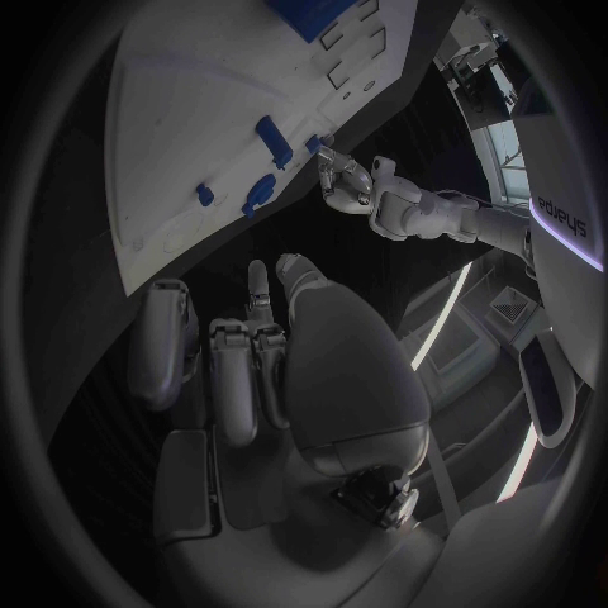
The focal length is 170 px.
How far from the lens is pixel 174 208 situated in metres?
0.12

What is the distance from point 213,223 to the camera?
0.821 feet

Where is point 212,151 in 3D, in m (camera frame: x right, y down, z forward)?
(-0.070, -0.098, 0.107)

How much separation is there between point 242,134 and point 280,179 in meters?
0.23

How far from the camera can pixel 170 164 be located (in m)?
0.08

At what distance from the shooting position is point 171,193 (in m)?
0.10

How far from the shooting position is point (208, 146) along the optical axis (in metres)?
0.10

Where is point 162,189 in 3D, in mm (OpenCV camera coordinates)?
(-102, -68, 92)

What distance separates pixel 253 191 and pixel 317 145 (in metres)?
0.13

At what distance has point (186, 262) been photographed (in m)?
0.29

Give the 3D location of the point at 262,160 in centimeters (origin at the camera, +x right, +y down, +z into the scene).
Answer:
(-4.9, -15.5, 19.8)

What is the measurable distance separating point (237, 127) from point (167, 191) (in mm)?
69

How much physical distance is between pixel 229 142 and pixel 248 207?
0.614 ft

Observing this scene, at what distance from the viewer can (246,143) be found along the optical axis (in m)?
0.14

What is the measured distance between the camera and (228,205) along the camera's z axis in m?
0.24

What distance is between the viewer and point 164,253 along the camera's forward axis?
0.18 m
